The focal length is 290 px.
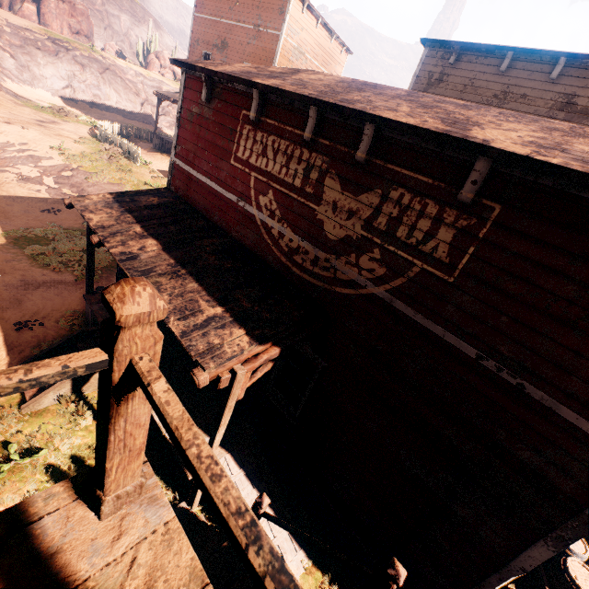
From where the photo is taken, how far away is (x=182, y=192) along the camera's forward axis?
7746mm

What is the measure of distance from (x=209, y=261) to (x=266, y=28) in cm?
1962

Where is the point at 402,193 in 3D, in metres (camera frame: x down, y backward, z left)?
(-1.38, -4.03, -1.48)

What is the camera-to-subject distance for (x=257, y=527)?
2.19ft

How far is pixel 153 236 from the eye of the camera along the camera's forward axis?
19.8 ft

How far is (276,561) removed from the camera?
626mm

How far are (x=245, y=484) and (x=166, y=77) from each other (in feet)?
169

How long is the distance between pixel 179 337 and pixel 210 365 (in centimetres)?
67

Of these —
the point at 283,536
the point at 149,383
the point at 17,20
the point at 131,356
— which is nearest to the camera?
the point at 149,383

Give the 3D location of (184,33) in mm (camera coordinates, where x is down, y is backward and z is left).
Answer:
(-70321, -79375, 29642)

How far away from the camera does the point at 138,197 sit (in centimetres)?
735

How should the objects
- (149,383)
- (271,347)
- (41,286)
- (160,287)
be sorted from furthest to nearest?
(41,286), (160,287), (271,347), (149,383)

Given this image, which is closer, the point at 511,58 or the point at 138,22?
the point at 511,58

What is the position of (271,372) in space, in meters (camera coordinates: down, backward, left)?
(1.68, -6.35, 0.51)

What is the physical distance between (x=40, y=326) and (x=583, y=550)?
1303cm

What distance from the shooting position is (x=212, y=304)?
471 cm

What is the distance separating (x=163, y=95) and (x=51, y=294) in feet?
59.5

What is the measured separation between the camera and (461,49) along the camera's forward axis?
1032cm

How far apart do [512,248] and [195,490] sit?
6.21 metres

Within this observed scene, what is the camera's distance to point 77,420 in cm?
622

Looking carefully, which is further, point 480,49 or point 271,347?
point 480,49

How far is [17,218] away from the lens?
12.1 metres
